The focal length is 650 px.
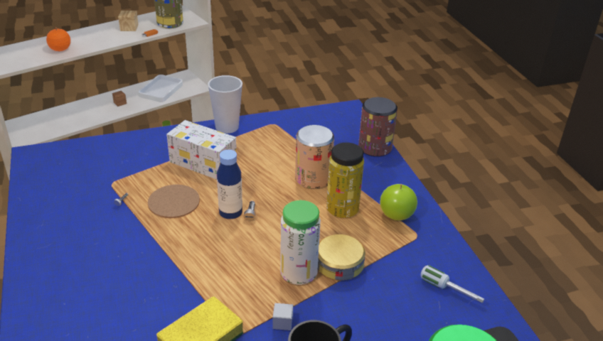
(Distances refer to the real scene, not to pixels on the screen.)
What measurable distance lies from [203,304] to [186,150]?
0.40 meters

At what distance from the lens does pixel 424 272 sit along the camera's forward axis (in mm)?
1104

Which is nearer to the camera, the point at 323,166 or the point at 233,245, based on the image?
the point at 233,245

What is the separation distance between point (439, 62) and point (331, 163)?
2.07m

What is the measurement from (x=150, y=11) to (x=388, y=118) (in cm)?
245.4

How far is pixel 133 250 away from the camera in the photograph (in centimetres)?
115.7

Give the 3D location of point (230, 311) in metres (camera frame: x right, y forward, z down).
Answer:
(-0.110, 1.006, 0.217)

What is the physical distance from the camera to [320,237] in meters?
1.19

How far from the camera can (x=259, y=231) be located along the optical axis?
120.3cm

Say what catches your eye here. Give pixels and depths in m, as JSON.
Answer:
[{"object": "can", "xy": [313, 156], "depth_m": 1.257}, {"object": "box", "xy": [198, 147], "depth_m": 1.300}]

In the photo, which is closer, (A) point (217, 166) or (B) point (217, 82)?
(A) point (217, 166)

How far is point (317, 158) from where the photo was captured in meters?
1.26

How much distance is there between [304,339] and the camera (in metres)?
0.95

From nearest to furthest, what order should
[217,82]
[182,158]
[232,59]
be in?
[182,158] → [217,82] → [232,59]

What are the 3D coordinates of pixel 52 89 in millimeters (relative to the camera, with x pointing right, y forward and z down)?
(-1062, 2791, -348)

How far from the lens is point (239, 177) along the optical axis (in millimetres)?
1186

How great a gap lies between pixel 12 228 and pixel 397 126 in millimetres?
1731

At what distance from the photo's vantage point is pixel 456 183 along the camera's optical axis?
233.8cm
